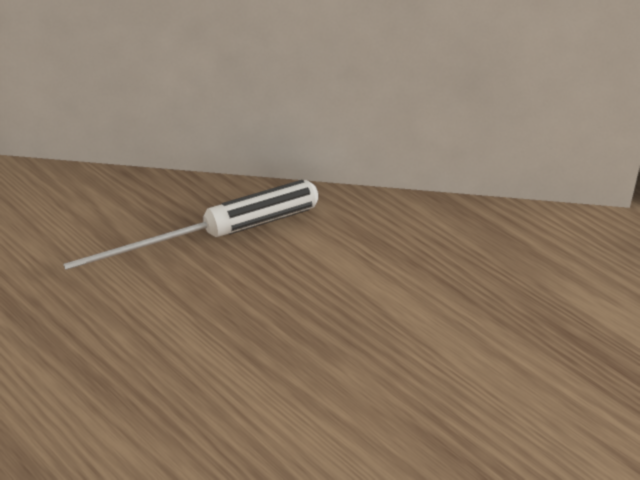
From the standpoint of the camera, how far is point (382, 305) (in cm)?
48.4

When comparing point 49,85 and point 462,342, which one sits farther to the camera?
point 49,85

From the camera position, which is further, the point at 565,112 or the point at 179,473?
the point at 565,112

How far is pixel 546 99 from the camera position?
1.665 ft

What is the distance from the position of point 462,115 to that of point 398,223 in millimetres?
62

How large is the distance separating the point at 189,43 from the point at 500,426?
0.23 metres

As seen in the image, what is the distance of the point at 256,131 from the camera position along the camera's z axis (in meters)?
0.54

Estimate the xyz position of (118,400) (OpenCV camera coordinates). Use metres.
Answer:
(-0.084, 0.067, 0.440)

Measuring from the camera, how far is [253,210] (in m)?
0.52

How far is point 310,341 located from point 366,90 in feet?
0.43

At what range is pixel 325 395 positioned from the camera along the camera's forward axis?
442 millimetres

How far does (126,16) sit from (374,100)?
0.13m

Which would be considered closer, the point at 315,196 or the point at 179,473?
the point at 179,473

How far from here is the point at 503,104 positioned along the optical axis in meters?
0.51

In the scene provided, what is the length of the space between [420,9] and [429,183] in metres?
0.10

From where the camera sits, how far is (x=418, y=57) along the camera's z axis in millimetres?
502

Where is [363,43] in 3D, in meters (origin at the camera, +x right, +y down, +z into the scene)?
(0.021, -0.093, 0.502)

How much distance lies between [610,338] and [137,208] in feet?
0.79

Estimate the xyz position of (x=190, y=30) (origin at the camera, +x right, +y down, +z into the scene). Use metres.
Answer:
(-0.062, -0.101, 0.510)

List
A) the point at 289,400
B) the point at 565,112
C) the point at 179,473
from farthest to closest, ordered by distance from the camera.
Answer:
the point at 565,112 > the point at 289,400 > the point at 179,473

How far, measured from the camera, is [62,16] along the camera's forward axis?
1.690 feet

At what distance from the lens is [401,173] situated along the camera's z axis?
0.55 metres

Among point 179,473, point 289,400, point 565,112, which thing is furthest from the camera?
point 565,112
